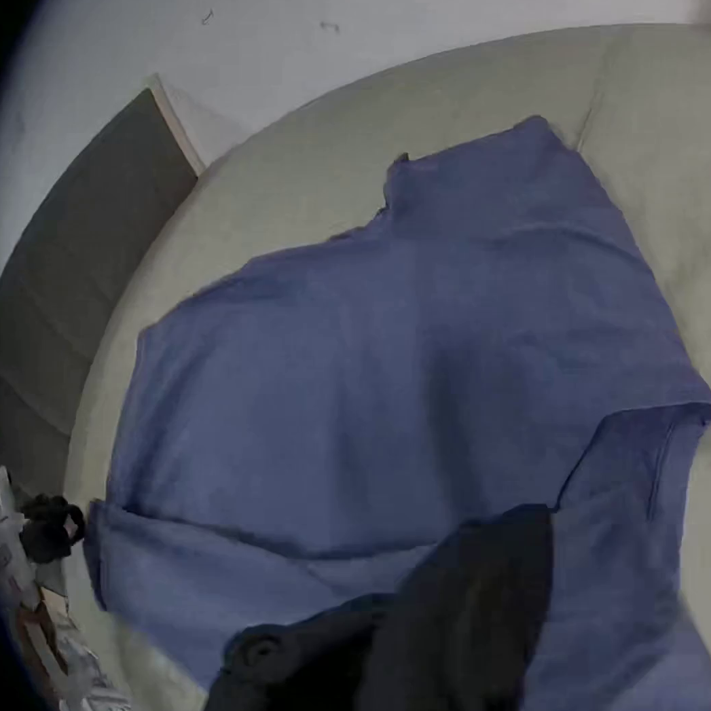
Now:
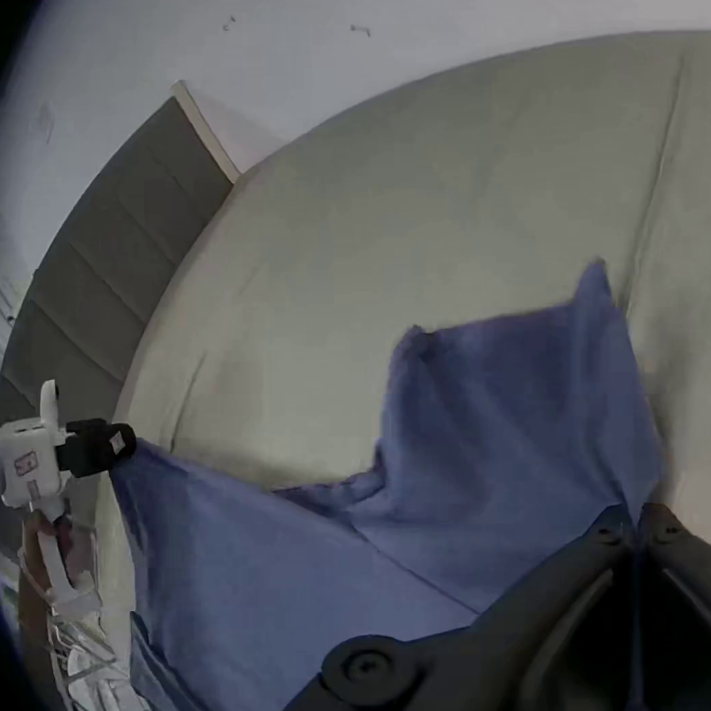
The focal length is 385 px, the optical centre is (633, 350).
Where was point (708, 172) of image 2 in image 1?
[628, 111]
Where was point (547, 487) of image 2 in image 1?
[503, 288]
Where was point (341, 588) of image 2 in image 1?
[315, 408]
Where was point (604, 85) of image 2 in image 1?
[546, 63]
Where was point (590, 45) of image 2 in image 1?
[534, 37]
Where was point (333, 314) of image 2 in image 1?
[321, 226]
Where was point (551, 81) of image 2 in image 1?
[501, 63]
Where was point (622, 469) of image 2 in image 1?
[561, 266]
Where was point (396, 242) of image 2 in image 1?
[376, 173]
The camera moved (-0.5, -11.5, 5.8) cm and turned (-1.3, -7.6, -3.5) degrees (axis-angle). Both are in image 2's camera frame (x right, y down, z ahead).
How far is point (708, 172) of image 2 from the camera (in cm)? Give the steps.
Same point in image 1: (628, 111)
Lens distortion: too large to triangulate
Depth ≈ 29.6 cm
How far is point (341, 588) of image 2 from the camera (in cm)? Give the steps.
Same point in image 1: (315, 408)
Lens distortion: too large to triangulate
Depth ≈ 14.9 cm
